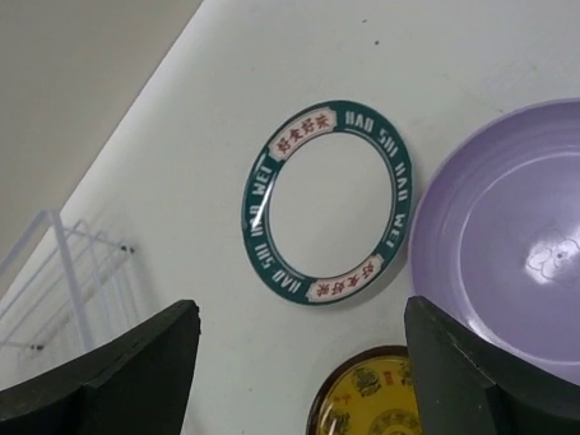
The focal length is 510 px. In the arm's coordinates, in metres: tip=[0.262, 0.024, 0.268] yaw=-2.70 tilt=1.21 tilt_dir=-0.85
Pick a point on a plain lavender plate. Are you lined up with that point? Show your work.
Plain lavender plate: pixel (566, 237)
Spot straight below the gripper: (524, 341)
Offset right in the image ≈ 0.035 m
Offset up in the image ≈ 0.067 m
Image right, in the arm's axes = (cos(yaw), sin(yaw)) = (cos(-2.70), sin(-2.70)) = (-0.904, -0.427)
Image up, in the arm's axes = (-sin(yaw), cos(yaw)) = (0.427, -0.904)
Move = offset right × image right + offset up × image up = 0.035 × (-0.904, -0.427) + 0.067 × (0.427, -0.904) = (-0.003, -0.076) m
New position = tip + move = (0.262, 0.024) + (-0.003, -0.076) = (0.259, -0.052) m
Distance to move = √((-0.003)² + (-0.076)²) = 0.076 m
Lined up (within 0.02 m)? 0.076 ≥ 0.02, so no
